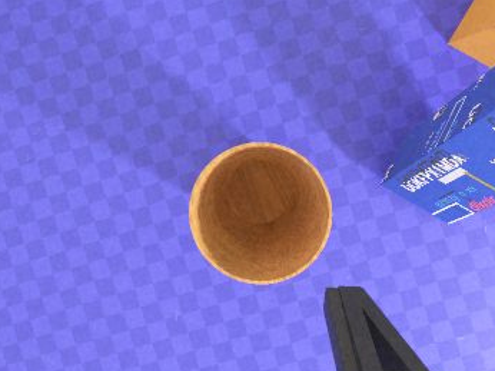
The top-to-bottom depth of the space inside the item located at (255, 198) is 5.2 in.
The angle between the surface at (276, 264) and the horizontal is 84°.
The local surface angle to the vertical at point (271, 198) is 90°.
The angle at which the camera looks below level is 85°.
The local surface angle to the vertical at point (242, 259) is 7°.
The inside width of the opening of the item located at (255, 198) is 3.2 in.
